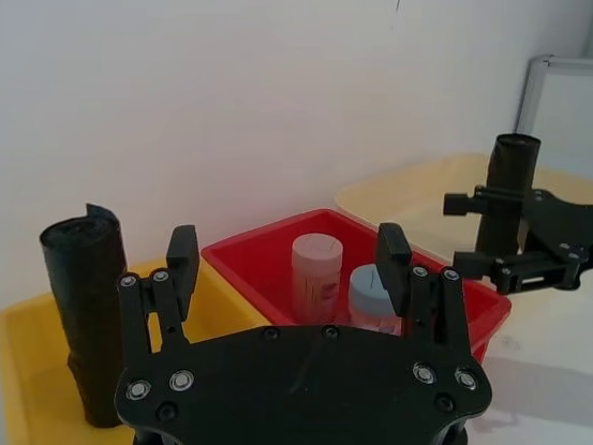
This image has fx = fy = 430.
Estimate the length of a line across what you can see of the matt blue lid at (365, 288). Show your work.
True size ≈ 4.5 cm
Edge pixels: (358, 267), (375, 315)
Size in the image = √((375 − 358)² + (315 − 267)²) = 51 px
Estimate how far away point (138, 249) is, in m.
0.484
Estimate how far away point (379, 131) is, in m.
0.656
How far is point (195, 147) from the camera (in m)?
0.485
